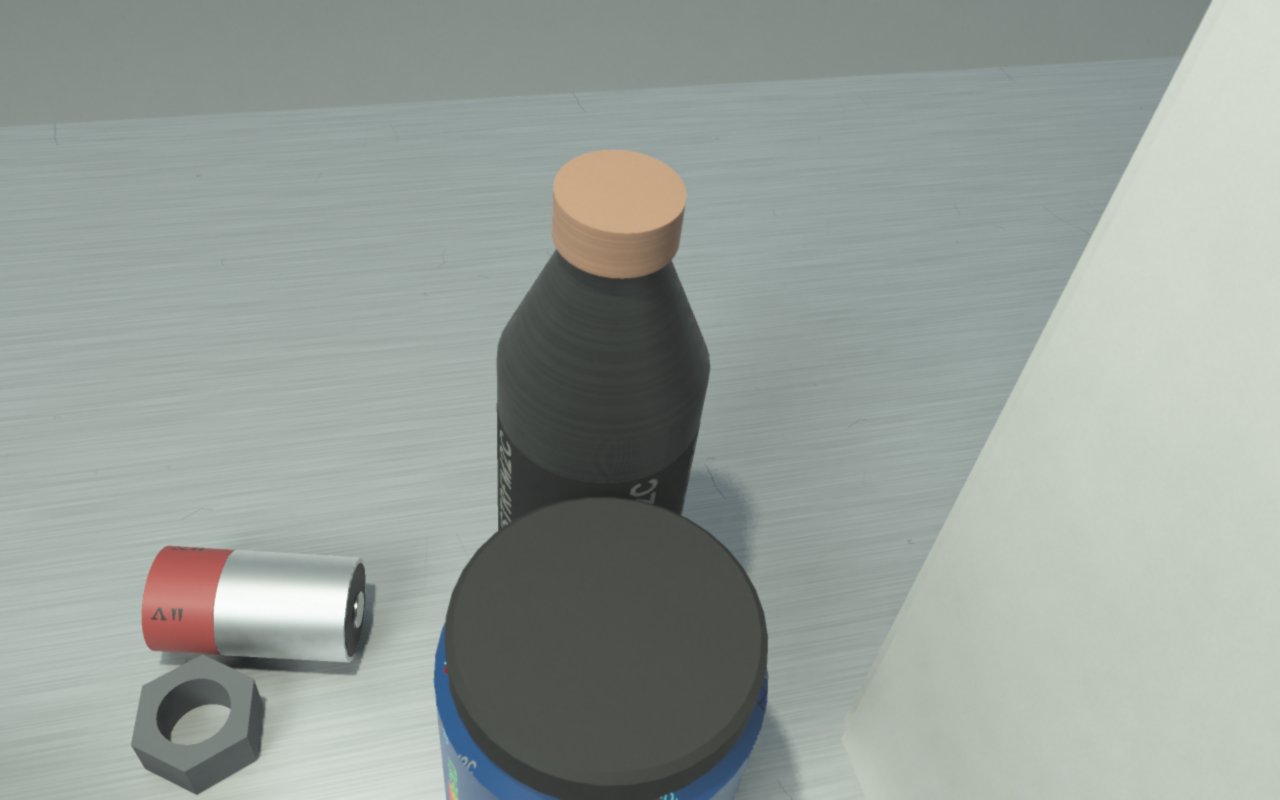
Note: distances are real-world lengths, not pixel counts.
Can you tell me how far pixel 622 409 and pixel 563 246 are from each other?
4.3 centimetres

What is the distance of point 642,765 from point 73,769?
19.7 cm

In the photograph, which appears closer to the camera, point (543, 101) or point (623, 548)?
point (623, 548)

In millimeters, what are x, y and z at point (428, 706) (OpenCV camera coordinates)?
(-67, 97, 350)

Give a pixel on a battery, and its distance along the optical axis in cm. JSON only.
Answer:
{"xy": [254, 604], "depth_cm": 33.4}

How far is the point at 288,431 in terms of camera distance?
41.8cm

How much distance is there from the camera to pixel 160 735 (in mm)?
319

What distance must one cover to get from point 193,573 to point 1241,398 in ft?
0.94

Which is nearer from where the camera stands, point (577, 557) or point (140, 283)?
point (577, 557)

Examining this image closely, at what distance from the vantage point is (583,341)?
0.848ft

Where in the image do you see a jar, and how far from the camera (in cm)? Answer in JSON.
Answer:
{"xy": [600, 660], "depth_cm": 24.5}

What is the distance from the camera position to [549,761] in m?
0.23

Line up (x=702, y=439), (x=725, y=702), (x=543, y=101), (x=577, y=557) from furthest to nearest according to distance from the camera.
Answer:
(x=543, y=101) → (x=702, y=439) → (x=577, y=557) → (x=725, y=702)

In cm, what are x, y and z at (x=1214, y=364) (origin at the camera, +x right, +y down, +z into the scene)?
(9.3, -0.6, 17.8)

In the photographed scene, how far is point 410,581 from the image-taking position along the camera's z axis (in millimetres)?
379

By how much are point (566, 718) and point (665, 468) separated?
0.08 metres

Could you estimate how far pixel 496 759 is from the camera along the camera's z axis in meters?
0.24

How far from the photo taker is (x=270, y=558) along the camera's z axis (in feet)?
1.13

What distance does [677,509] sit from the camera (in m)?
0.32
